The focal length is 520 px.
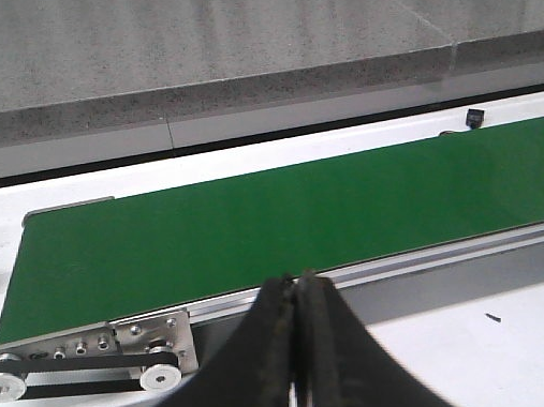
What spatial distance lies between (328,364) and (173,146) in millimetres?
618

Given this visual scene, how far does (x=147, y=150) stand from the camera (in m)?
0.672

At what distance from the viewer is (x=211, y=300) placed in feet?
1.245

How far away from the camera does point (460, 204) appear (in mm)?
435

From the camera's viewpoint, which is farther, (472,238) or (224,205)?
(224,205)

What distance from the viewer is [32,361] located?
1.156 feet

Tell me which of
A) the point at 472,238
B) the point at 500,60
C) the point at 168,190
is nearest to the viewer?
the point at 472,238

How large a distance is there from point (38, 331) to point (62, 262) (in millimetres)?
69

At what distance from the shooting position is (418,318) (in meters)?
0.433

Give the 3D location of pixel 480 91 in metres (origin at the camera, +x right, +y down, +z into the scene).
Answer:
(0.291, -0.157, 0.723)

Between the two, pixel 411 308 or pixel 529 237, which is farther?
pixel 411 308

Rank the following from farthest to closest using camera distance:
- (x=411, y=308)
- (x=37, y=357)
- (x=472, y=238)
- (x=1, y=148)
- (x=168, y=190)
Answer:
(x=1, y=148), (x=168, y=190), (x=411, y=308), (x=472, y=238), (x=37, y=357)

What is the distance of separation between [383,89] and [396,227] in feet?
1.069

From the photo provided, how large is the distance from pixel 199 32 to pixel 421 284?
1.639 ft

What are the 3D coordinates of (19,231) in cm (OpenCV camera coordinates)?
(-26.7, 3.0, 57.6)

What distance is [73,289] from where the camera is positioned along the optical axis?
1.306 feet

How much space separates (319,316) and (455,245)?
0.332 meters

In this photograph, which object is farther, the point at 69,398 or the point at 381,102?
the point at 381,102

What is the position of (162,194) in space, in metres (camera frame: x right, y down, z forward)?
(-0.100, -0.008, 0.487)

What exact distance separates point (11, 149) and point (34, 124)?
0.048 m

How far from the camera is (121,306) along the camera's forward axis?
0.380 m

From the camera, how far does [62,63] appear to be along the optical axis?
700 mm

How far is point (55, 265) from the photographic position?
1.385ft
